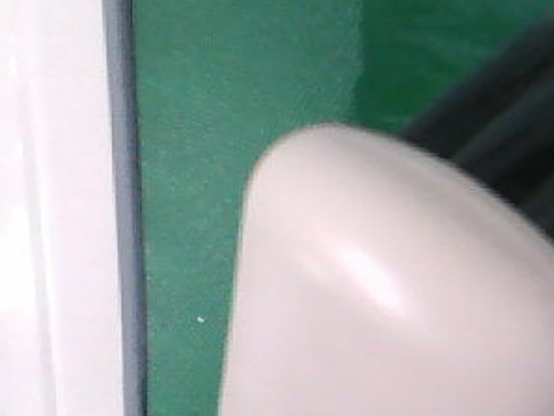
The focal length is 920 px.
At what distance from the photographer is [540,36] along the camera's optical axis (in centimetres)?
12.3

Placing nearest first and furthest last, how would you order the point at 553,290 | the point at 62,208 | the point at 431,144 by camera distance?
the point at 553,290 < the point at 431,144 < the point at 62,208

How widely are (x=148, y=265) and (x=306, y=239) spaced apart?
0.394 ft

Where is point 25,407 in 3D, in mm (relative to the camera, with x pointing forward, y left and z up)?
(255, 66, -54)

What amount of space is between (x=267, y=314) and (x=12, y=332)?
0.166 m

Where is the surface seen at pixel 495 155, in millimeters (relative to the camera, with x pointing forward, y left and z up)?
(119, -29, 7)

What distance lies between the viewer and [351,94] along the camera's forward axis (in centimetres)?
15.3

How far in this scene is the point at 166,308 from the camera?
8.16 inches

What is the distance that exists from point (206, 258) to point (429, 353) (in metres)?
0.113

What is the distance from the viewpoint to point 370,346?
87mm

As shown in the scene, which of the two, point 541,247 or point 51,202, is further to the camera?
point 51,202

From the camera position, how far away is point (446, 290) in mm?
84

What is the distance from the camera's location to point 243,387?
0.104 meters

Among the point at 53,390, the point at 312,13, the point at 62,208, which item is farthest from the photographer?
the point at 53,390

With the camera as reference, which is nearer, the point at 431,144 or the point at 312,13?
the point at 431,144

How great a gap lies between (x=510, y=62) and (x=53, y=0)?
0.353 feet

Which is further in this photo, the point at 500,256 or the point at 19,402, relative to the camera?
the point at 19,402

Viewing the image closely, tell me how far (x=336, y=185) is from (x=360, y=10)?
0.207 feet

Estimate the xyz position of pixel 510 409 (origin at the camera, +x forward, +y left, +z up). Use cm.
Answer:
(8.3, -2.2, -1.9)

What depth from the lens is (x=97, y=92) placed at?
0.196 meters

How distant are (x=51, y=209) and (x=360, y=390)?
14.4cm

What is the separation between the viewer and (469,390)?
0.083 m

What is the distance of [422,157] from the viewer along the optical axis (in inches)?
3.75
